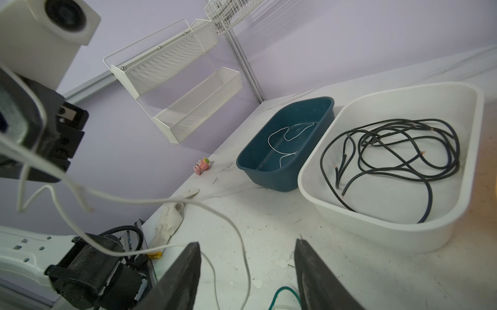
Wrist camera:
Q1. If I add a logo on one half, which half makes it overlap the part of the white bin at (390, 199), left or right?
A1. right

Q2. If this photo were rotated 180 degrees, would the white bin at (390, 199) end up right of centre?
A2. no

